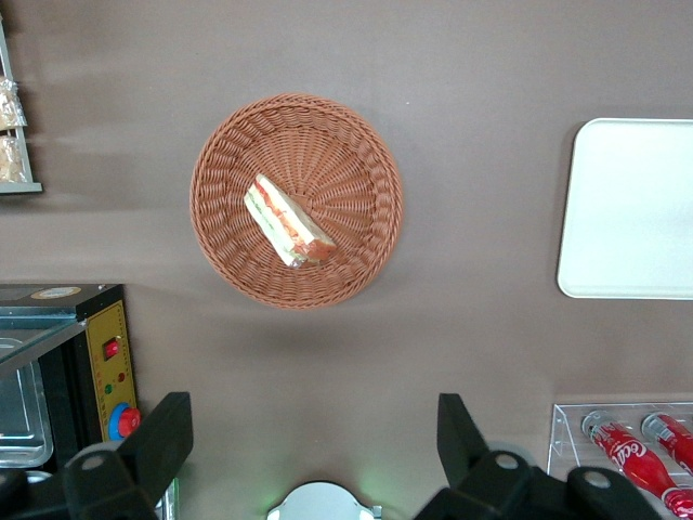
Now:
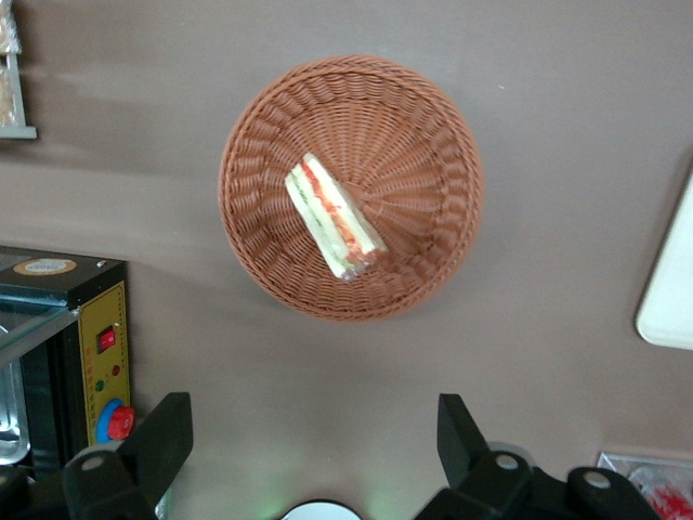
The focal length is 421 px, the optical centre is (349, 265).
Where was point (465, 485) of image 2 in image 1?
on the gripper
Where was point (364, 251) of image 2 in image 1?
[306, 243]
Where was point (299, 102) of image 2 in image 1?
[247, 135]
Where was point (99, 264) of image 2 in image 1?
[99, 287]
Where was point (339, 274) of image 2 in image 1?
[289, 263]
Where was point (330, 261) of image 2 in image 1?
[282, 254]
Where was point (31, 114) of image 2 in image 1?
[37, 172]
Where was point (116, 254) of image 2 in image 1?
[113, 279]
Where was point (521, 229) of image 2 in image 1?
[445, 214]
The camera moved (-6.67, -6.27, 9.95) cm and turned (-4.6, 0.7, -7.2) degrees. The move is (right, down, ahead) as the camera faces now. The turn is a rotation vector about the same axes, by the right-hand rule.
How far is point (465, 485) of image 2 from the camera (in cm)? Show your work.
Same point in image 1: it moves with the camera, so can't triangulate
Estimated depth ~ 9.5 cm
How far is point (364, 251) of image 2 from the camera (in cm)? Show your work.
Same point in image 1: (306, 243)
Lens distortion: small
Without the rotation = (306, 243) rotated by (4.6, -0.7, 7.2) degrees = (306, 203)
Disparity in x = 306 - 364 = -58 px
Pixels from centre = 306 - 349 = -43 px
Depth = (focal length * move right - pixels from centre * move ahead) / disparity = (421 * (-6.67) - (-43) * 9.95) / (-58) = (-2808.07 - (-427.85)) / (-58) = -2380.22 / (-58) = 41.0 cm
